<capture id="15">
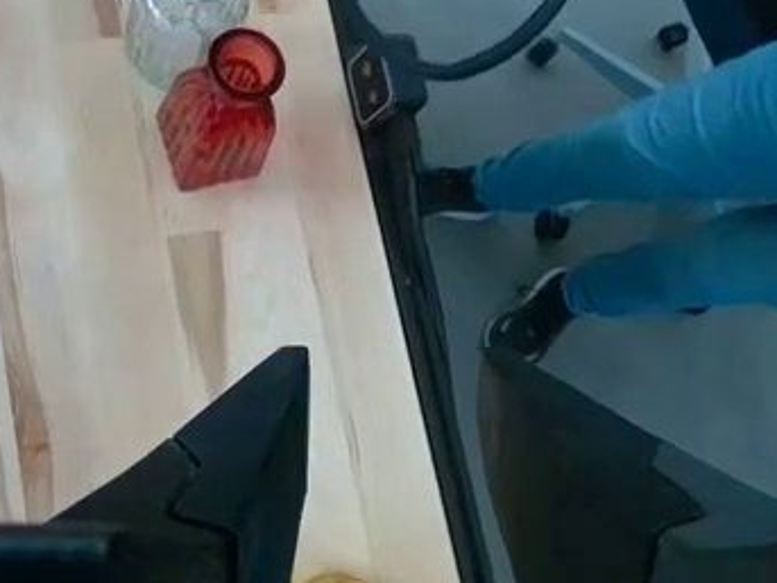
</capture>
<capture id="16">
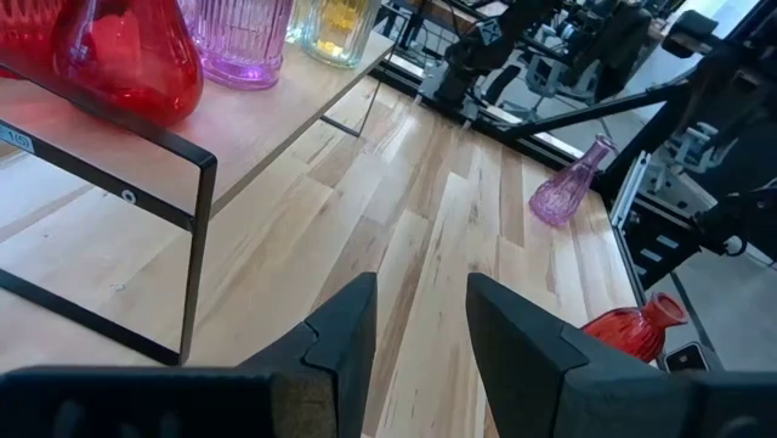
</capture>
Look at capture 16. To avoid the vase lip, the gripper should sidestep left.
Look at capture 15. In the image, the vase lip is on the left.
